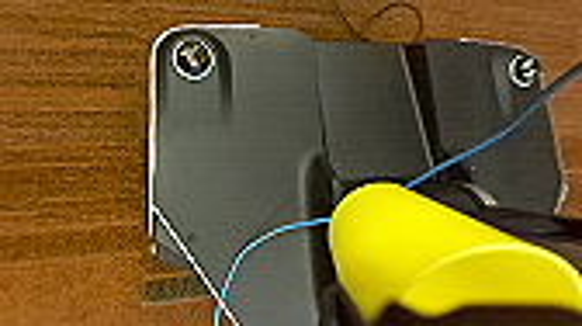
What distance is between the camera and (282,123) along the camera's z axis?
0.433 meters

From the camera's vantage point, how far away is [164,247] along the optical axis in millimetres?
387

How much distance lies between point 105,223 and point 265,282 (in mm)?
368

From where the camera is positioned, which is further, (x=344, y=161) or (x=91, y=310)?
(x=91, y=310)

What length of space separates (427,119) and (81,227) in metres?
0.646

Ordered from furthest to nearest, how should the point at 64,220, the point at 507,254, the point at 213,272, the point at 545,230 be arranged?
the point at 64,220, the point at 213,272, the point at 545,230, the point at 507,254

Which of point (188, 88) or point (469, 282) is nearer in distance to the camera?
point (469, 282)

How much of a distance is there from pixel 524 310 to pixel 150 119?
0.402m

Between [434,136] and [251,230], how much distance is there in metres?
0.324

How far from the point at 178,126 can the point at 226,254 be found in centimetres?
17.3

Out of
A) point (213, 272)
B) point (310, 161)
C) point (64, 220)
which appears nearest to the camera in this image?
point (213, 272)

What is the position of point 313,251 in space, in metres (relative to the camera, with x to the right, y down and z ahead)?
(0.028, 0.112, 0.401)

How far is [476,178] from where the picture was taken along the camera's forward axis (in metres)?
0.495

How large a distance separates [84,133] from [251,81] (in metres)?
0.331

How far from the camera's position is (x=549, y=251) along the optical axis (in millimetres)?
178

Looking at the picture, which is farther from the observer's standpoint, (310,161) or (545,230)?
(310,161)

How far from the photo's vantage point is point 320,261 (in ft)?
1.310

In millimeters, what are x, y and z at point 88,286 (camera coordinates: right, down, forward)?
(-390, 236, 603)

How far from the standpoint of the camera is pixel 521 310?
111 mm

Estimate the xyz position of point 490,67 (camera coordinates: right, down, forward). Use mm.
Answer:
(341, -164, 540)

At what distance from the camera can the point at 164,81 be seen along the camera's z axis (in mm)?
410

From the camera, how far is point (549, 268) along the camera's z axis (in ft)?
0.527

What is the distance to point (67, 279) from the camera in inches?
23.17
